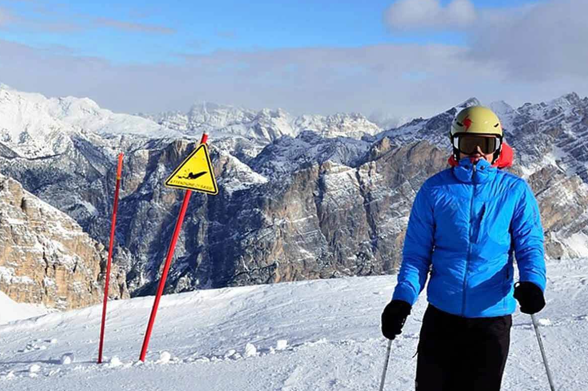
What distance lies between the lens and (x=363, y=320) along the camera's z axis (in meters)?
12.4

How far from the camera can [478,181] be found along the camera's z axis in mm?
4521

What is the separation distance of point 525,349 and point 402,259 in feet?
15.5

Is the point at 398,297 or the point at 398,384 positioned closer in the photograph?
the point at 398,297

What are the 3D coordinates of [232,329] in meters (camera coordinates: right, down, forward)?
(-1.23, 2.68, 13.03)

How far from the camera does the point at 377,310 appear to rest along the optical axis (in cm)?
1341

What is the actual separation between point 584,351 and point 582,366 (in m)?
0.57

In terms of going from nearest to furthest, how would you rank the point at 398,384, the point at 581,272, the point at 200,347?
the point at 398,384, the point at 200,347, the point at 581,272

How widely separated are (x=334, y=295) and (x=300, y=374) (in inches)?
269

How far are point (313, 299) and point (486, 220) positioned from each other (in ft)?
35.2

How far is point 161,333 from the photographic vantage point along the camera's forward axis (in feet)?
43.6

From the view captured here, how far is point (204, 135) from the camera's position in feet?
33.8

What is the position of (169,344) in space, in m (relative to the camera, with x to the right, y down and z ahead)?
(-2.29, 2.75, 12.02)

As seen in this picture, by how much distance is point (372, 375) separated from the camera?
8.01 m

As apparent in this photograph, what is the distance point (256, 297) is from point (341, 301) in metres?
2.37

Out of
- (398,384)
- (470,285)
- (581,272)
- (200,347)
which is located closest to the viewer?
(470,285)

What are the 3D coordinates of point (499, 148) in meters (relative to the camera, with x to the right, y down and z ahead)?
(1.48, -0.34, 4.74)

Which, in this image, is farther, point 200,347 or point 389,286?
point 389,286

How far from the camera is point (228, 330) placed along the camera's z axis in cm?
1304

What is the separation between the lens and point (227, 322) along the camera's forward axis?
13.9 meters

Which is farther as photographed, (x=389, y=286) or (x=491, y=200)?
(x=389, y=286)

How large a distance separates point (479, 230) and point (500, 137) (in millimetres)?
771

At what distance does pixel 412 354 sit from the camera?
8688 millimetres
